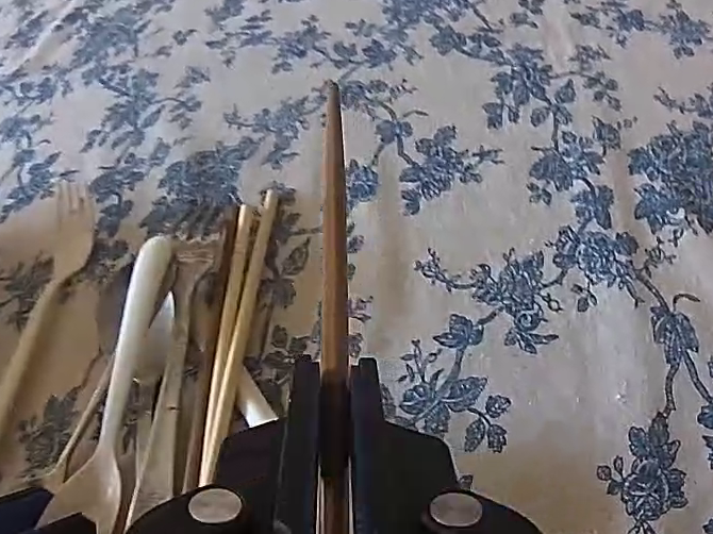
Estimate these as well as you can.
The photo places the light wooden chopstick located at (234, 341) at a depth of 25cm.
